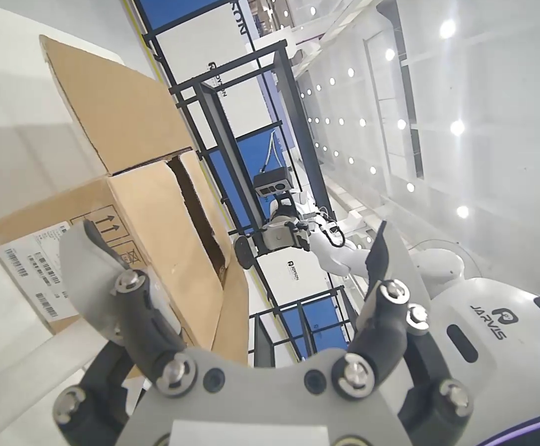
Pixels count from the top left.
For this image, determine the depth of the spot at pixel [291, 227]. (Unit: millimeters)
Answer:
It's 424 millimeters away.
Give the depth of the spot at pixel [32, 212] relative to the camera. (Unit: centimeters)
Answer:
The depth is 19.8 centimeters.
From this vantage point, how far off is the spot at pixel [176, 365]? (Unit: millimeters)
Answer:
58 millimeters, roughly.
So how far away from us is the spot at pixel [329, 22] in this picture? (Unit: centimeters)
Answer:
The depth is 441.8 centimeters.
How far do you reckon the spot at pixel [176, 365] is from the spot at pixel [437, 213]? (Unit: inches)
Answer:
That's roughly 255.5 inches.
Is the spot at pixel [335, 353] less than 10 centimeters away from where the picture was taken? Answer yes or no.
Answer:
Yes
